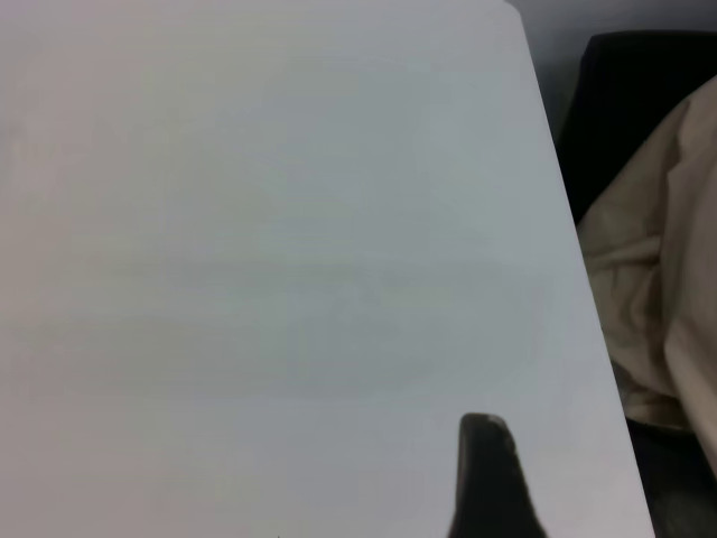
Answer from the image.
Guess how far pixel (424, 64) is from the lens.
674 mm
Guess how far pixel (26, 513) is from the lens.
427 mm
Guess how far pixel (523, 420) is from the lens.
491 mm
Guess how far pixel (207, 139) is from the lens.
597 mm
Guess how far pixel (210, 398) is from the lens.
477 mm
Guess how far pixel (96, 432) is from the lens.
457 mm
